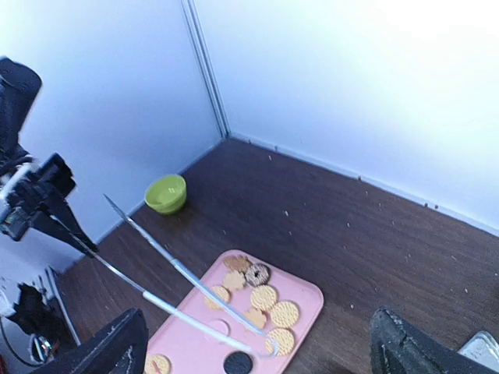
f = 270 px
Could you work out how far sideways the hand must move to line up with the black disc? Reply in plain English. Close to 2.7 cm left.
Give the horizontal offset in the image from the fingertips to the pink tray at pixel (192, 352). Reply in plain English. It's 10.7 cm left.
Measure how far the black disc sits above or below the gripper's centerline in the wrist view. Reply in plain English. Approximately 31.4 cm down.
Along the viewing direction, how far away is the pink tray? Reply in plain English. It's about 38.5 cm away.
How far away along the pointing direction is the black disc from the gripper fingertips? Reply in plain English. About 15.0 cm along the axis.
